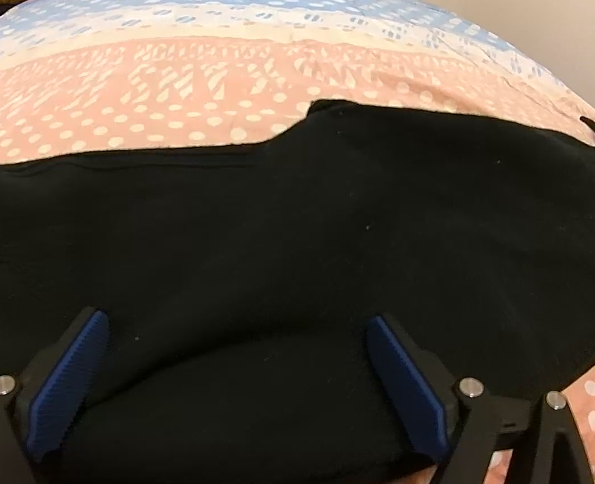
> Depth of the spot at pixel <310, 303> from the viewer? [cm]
11.2
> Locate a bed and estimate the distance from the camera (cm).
<189, 73>, 25.2 cm
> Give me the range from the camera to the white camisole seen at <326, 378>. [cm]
not in view
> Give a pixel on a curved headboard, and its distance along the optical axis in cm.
curved headboard not found
